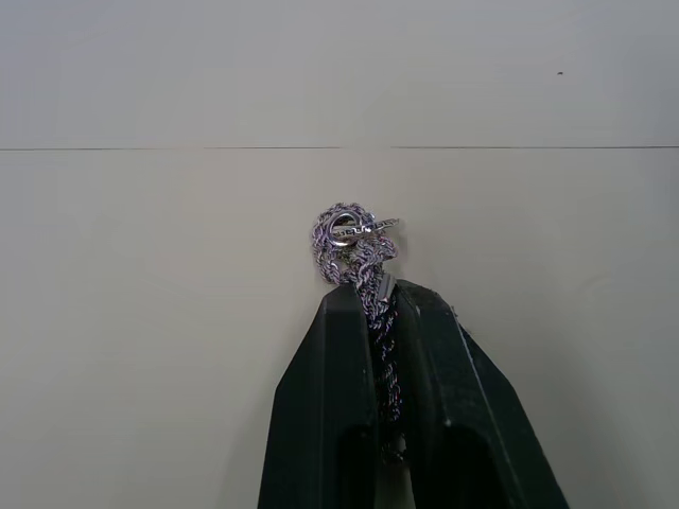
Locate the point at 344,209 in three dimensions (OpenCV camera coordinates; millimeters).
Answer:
(2, -12, 112)

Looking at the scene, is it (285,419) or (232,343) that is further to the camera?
(232,343)

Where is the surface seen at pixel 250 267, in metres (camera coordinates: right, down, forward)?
(-0.024, 0.003, 0.114)

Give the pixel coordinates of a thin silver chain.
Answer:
(352, 240)

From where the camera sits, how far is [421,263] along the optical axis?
114 mm

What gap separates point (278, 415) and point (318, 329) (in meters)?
0.02

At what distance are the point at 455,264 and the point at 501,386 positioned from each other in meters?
0.05

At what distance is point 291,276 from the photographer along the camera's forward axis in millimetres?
113

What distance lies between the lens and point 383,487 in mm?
76

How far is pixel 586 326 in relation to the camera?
10.0 centimetres

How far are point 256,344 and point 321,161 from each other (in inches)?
2.52

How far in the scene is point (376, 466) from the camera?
2.40 inches

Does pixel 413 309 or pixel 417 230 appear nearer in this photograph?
pixel 413 309

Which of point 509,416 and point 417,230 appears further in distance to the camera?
point 417,230

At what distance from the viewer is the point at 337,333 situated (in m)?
0.07

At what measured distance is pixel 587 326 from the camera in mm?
100

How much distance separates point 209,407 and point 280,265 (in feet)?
0.13

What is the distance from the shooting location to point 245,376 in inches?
3.77
